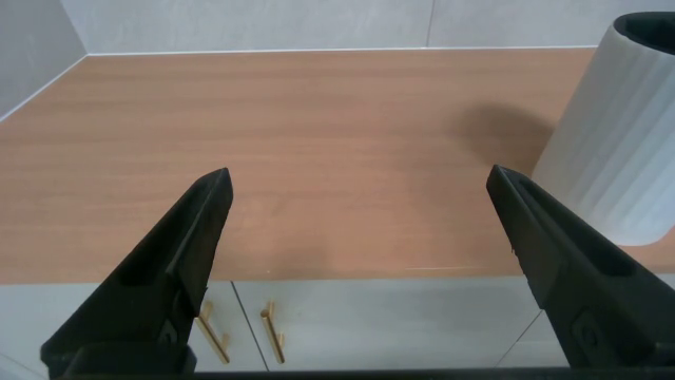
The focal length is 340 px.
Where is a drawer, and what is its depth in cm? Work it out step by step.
Pixel: (369, 323)
Edge pixels: (251, 326), (530, 321)
Size in pixels = √((530 - 251)² + (326 - 321)²) = 279 px
Real size ≈ 40.8 cm
Depth = focal length · real size / size in pixels = 340 · 40.8 / 279 = 49.7 cm
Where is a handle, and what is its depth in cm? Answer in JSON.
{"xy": [275, 337], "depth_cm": 44.5}
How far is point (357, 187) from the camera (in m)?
0.459
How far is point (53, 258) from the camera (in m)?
0.376
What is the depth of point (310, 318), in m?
0.452
